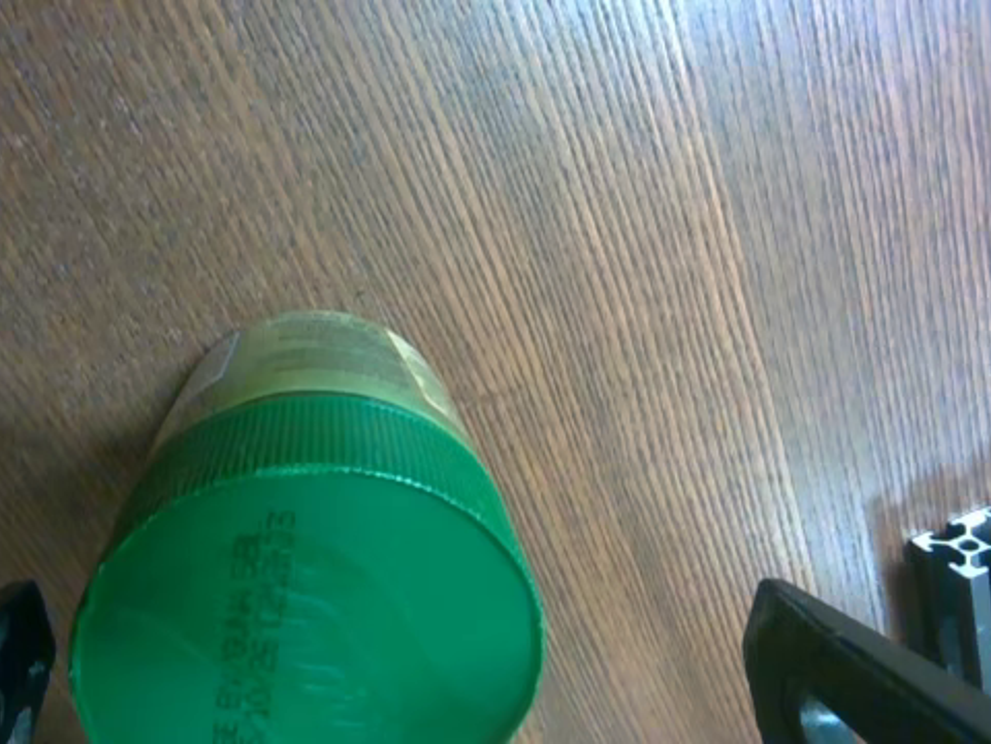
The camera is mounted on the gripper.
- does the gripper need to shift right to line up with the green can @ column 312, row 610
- no
